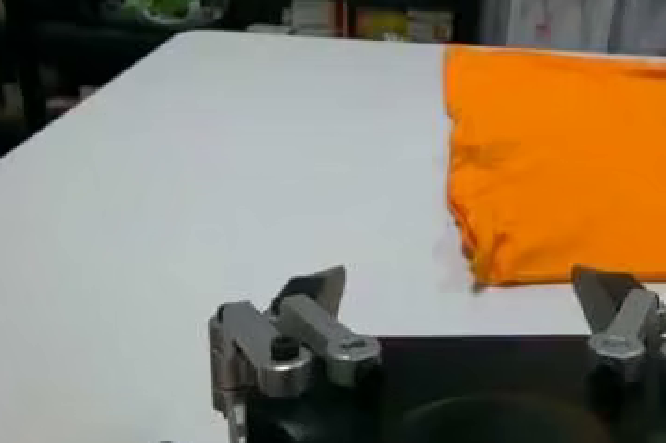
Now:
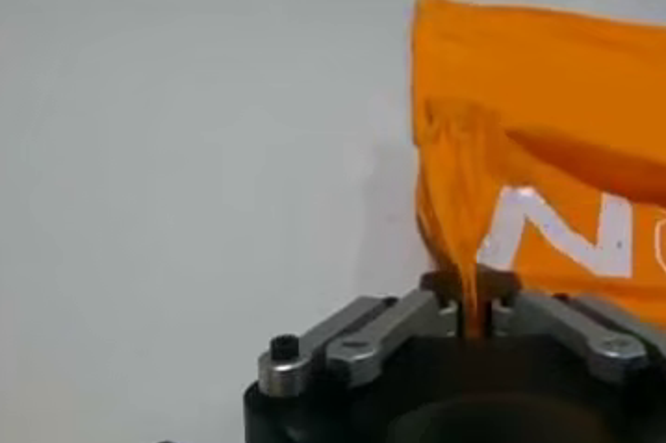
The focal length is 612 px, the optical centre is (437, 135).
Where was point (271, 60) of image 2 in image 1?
[353, 128]
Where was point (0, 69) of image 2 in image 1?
[174, 139]
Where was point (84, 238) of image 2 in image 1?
[260, 236]
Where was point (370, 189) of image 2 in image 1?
[431, 208]
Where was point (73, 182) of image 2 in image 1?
[243, 206]
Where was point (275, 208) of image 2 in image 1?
[372, 219]
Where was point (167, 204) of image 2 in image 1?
[305, 218]
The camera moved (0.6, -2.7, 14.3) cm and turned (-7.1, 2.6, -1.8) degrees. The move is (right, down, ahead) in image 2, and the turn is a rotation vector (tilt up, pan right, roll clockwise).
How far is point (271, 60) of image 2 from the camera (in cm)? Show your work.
In image 1: (353, 128)
Lens distortion: small
Without the rotation = (353, 128) rotated by (7.1, -2.6, 1.8) degrees = (325, 48)
Shift in x = 325 - 271 = 54 px
Pixels from centre = 325 - 437 = -112 px
Depth = (focal length * move right - pixels from centre * move ahead) / shift = (612 * 0.6 - (-112) * 14.3) / 54 = (367.2 - (-1601.6)) / 54 = 1968.8 / 54 = 36.5 cm
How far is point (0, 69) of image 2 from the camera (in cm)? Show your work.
In image 1: (174, 139)
Lens distortion: small
Without the rotation = (174, 139) rotated by (7.1, -2.6, 1.8) degrees = (139, 53)
Shift in x = 139 - 0 = 139 px
Pixels from centre = 139 - 437 = -298 px
Depth = (focal length * move right - pixels from centre * move ahead) / shift = (612 * 0.6 - (-298) * 14.3) / 139 = (367.2 - (-4261.4)) / 139 = 4628.6 / 139 = 33.3 cm
